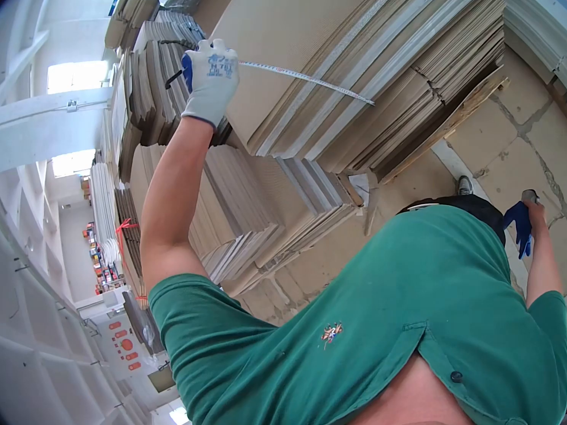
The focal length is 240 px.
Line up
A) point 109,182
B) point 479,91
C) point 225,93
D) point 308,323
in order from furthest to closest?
1. point 109,182
2. point 479,91
3. point 225,93
4. point 308,323

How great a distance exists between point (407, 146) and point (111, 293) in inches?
298.28

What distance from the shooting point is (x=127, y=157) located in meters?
1.18

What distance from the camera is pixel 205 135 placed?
317 mm

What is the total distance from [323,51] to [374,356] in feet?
1.96

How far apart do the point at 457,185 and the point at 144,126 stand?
1768 millimetres

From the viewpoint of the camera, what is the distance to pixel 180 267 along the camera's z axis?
0.26 metres

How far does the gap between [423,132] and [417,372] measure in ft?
3.48

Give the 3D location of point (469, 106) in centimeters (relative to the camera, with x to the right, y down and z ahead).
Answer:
(84.9, -50.7, 75.5)

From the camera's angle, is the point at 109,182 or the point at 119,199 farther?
the point at 109,182

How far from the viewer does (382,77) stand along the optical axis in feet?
1.97

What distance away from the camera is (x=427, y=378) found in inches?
4.92

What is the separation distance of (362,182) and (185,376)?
4.351ft

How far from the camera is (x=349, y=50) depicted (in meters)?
0.47

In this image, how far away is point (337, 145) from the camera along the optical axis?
0.81m

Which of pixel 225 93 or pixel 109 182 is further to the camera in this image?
pixel 109 182

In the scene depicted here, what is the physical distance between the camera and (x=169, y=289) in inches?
9.33

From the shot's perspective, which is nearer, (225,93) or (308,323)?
(308,323)

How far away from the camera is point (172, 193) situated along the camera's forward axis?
283 mm

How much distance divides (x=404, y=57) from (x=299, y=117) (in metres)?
0.39

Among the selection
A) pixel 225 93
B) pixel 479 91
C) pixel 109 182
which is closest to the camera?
pixel 225 93

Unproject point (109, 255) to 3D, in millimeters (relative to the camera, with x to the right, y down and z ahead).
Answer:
(-1695, 401, 1785)

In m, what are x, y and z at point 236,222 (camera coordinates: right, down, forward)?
(-0.202, 0.041, 0.994)
